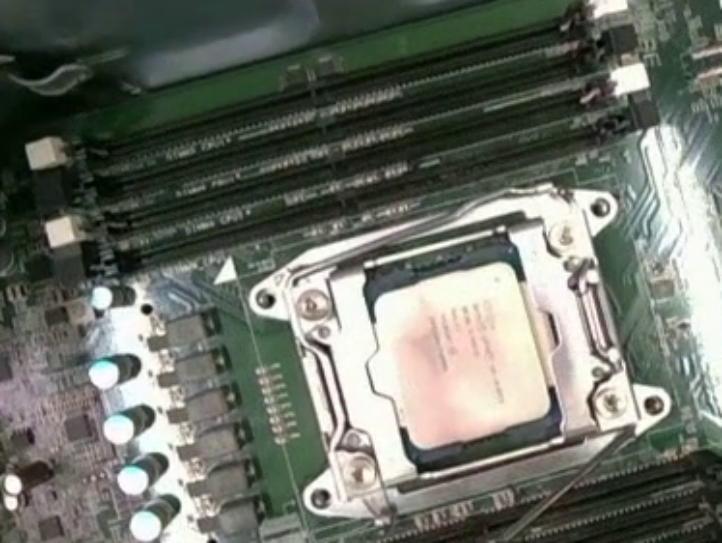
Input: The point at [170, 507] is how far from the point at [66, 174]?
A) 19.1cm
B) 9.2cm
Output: B
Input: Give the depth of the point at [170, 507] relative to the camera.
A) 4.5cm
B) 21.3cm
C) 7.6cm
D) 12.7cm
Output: B
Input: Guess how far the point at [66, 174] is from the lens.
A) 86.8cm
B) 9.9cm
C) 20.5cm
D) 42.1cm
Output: C
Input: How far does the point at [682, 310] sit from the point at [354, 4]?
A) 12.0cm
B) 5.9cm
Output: A
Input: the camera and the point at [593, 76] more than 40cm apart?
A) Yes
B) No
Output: B
